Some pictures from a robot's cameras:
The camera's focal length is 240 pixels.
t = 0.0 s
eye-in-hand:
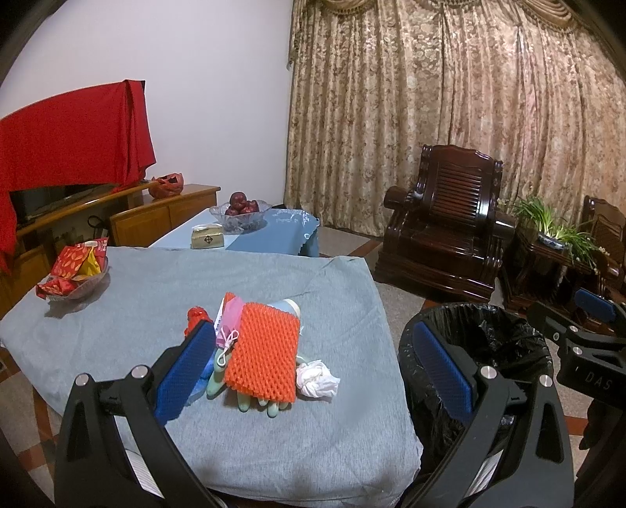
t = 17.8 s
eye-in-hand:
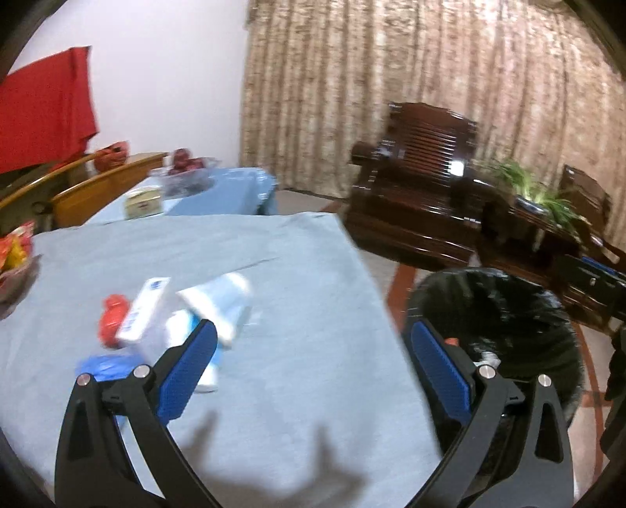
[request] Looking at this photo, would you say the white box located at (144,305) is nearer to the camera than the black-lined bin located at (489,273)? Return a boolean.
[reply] true
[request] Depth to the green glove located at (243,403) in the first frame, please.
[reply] I'd estimate 28.6 centimetres.
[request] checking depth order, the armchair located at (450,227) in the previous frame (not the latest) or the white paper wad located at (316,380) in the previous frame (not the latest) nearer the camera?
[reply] the white paper wad
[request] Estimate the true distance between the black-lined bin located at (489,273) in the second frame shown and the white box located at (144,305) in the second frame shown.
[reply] 54.1 centimetres or so.
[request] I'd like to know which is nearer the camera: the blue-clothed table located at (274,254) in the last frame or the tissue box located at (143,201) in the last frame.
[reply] Going with the blue-clothed table.
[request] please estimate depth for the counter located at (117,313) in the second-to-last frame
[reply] Around 42.9 centimetres.
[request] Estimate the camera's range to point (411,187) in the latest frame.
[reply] 157.3 centimetres.
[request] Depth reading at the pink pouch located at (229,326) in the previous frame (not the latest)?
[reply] 32.1 centimetres.
